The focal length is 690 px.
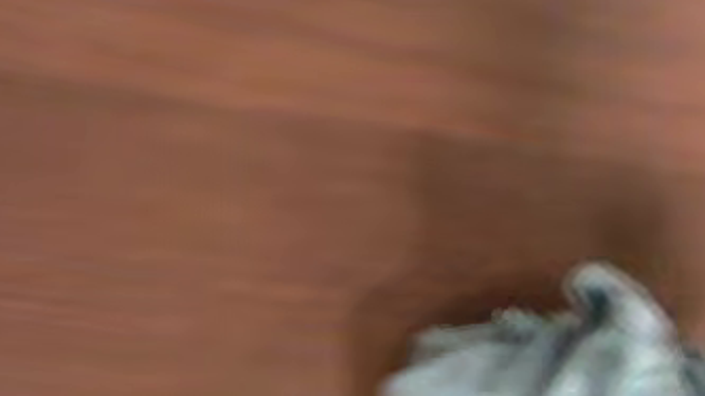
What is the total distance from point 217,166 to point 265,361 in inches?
3.51

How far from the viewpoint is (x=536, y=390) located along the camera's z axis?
270mm

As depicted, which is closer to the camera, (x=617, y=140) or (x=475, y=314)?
(x=475, y=314)

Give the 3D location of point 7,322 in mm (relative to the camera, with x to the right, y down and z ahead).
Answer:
(-135, 50, 279)

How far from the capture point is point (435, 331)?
31.4 cm

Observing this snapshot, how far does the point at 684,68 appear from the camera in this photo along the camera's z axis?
400 millimetres

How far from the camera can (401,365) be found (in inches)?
12.54

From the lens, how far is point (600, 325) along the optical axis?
272mm

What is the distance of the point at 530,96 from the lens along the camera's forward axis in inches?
14.44

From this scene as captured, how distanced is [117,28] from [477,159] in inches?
7.05

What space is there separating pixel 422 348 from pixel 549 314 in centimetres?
7.9

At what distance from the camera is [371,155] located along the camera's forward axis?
335mm

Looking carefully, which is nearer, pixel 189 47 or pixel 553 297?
pixel 189 47

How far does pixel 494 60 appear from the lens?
1.196ft

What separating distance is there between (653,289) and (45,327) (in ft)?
0.984

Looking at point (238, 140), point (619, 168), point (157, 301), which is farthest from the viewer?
point (619, 168)

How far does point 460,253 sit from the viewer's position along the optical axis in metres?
0.338

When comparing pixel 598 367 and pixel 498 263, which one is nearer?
pixel 598 367

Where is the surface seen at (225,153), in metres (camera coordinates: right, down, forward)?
(-0.056, -0.020, 0.316)

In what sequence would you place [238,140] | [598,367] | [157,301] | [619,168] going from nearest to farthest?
[598,367] < [157,301] < [238,140] < [619,168]

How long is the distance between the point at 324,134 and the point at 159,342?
11.9 centimetres

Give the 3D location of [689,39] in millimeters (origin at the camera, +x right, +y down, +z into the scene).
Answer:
(205, -97, 406)

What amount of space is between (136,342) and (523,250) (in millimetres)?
190
